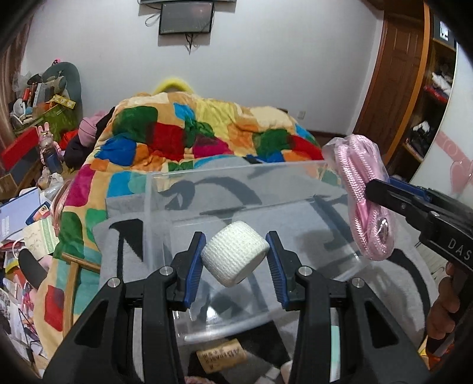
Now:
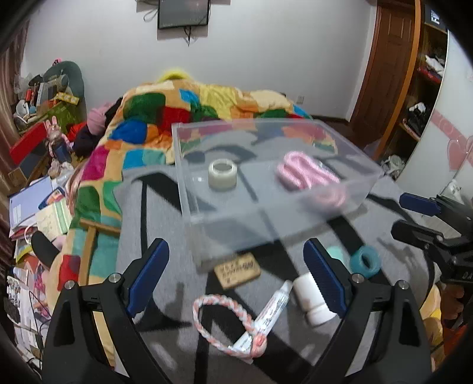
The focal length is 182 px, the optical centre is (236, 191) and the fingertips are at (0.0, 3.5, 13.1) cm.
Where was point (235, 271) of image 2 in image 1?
[219, 358]
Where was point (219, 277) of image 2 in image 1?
[202, 362]
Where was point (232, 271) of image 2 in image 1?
[215, 357]
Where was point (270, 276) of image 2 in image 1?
[256, 359]
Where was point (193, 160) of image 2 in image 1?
[176, 209]
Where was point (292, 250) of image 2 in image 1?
[284, 329]
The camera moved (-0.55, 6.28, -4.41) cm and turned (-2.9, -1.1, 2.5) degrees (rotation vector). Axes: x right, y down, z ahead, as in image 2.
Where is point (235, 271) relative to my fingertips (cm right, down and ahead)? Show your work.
Match in image 1: (219, 358)
Lens distortion: too large to triangulate
Depth ≈ 15.5 cm
Right of the camera ≈ -0.1 cm
Down from the camera ≈ 7.4 cm
Offset = (right, down, depth) - fingertips = (-0.1, 7.4, 15.5) - (0.0, 3.5, 13.1) = (-0.1, 3.9, 2.4) cm
Between the fingers? no
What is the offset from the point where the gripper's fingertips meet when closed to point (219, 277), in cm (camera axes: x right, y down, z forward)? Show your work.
Match in image 1: (202, 362)
Lens distortion: too large to triangulate
Depth ≈ 15.0 cm
Right of the camera ≈ -1.5 cm
Down from the camera ≈ 7.8 cm
Offset = (right, down, depth) - fingertips = (-1.5, 7.8, 15.0) - (0.0, 3.5, 13.1) = (-1.5, 4.3, 1.9) cm
Between the fingers? no
